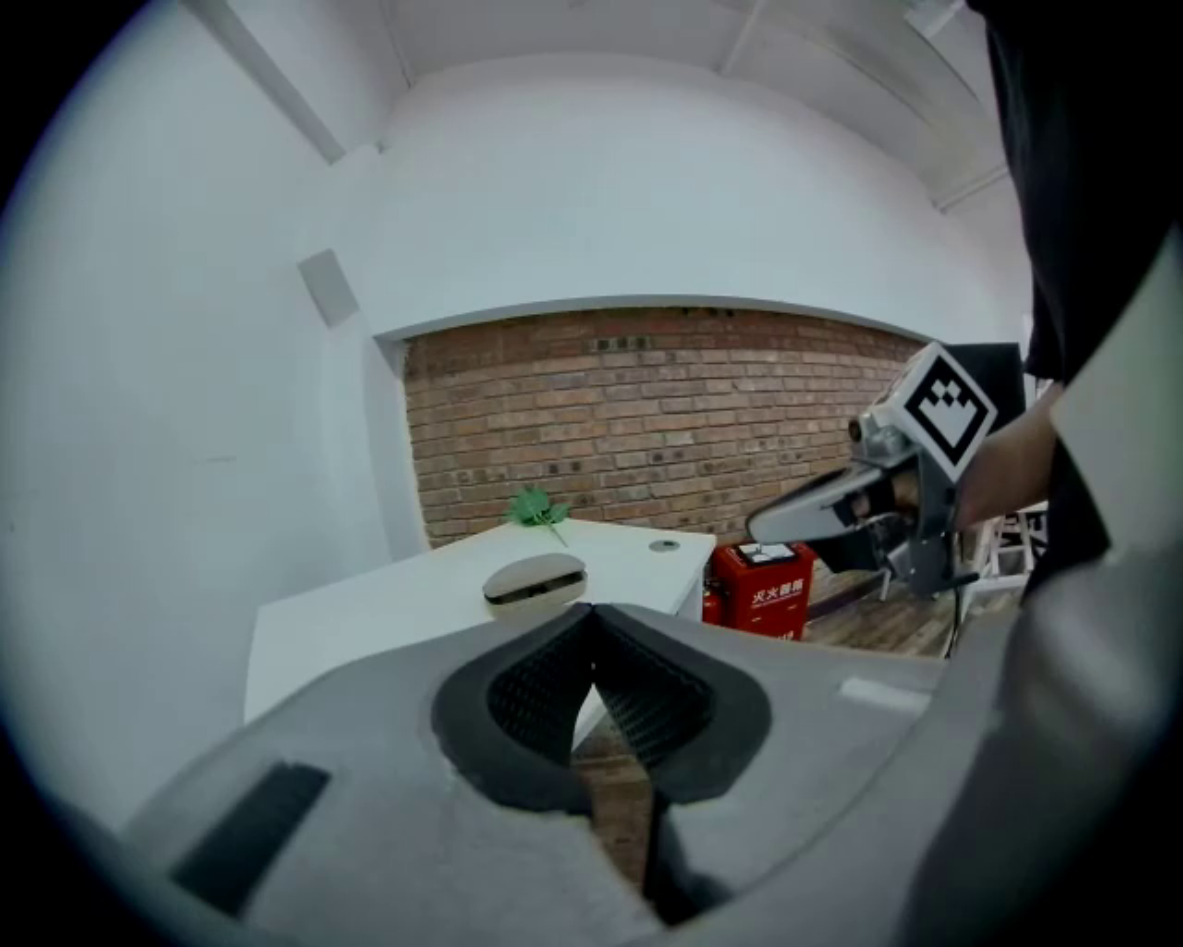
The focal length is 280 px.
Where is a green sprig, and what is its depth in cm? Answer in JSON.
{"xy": [538, 505], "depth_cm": 81.1}
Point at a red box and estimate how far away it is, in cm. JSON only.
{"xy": [758, 587], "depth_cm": 83.7}
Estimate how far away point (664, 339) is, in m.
0.938
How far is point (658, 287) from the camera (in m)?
0.777
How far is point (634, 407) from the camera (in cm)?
95.4
